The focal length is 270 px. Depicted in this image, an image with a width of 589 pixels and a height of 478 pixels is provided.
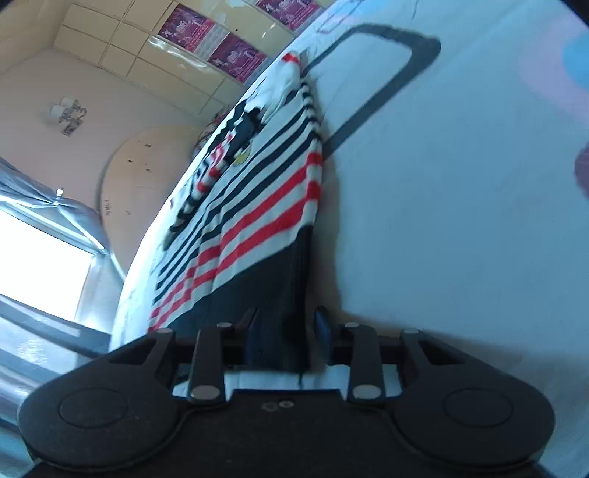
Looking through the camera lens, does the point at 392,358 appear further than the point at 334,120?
No

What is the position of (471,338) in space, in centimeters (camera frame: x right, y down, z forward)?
(7.5, 3.5, 9.3)

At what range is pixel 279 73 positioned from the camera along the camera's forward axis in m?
0.421

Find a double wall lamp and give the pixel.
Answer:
(68, 112)

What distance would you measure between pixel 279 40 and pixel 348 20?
2469mm

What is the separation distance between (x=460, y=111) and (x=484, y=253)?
94 mm

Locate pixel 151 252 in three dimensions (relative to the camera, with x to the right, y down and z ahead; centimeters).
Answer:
(-41.3, -0.3, 75.6)

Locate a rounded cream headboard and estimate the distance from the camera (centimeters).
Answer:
(147,177), 176.2 centimeters

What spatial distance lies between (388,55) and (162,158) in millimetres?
2139

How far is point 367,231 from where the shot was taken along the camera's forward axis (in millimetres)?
162

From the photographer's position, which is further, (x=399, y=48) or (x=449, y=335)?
(x=399, y=48)

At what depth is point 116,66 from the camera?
1.975 metres

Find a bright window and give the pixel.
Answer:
[41,257]

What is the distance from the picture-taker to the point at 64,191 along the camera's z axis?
129.3 centimetres

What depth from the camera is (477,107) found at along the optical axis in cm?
12.0

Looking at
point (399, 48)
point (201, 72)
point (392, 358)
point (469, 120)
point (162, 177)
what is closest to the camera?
point (392, 358)

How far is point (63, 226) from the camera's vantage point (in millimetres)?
1229

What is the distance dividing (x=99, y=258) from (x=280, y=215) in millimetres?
1584

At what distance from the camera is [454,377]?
6.1 centimetres

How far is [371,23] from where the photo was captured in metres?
0.271
